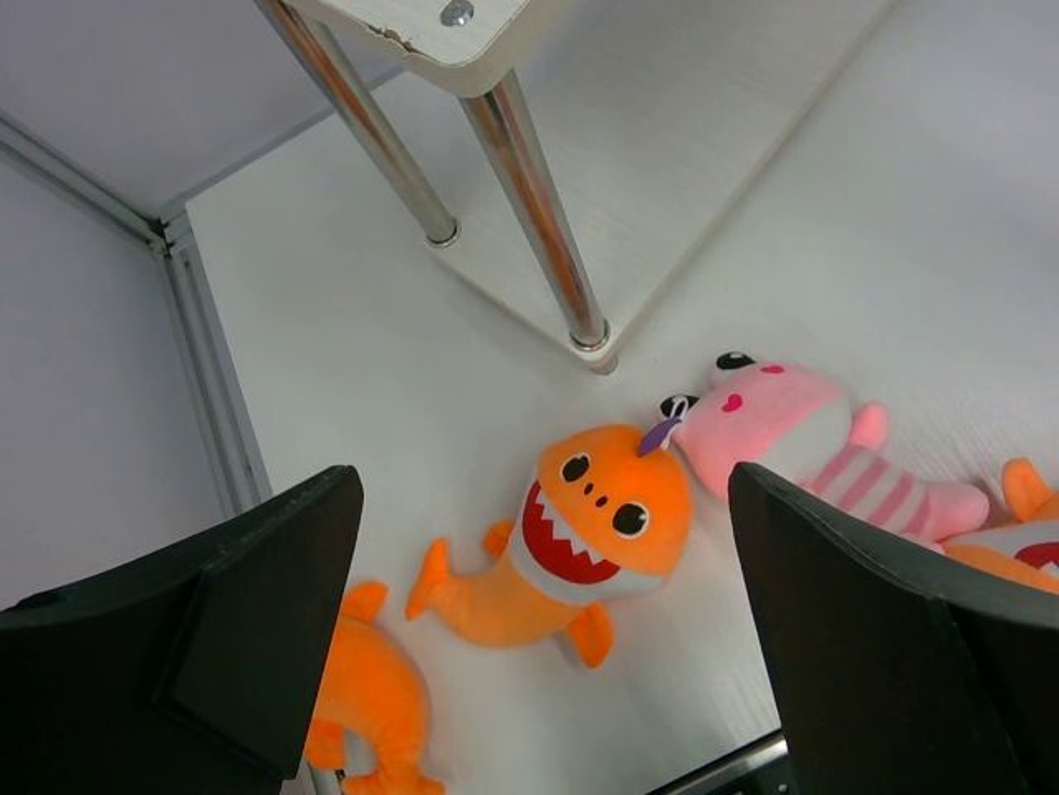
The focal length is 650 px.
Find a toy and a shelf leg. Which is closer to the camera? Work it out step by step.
Toy: at (598, 534), depth ≈ 40.9 cm
Shelf leg: at (303, 33), depth ≈ 33.1 cm
Depths: 33.1 < 40.9
Answer: shelf leg
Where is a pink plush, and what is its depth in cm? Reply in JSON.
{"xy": [785, 418], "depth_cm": 41.0}
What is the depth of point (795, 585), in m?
0.110
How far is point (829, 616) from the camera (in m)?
0.097
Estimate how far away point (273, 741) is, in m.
0.104
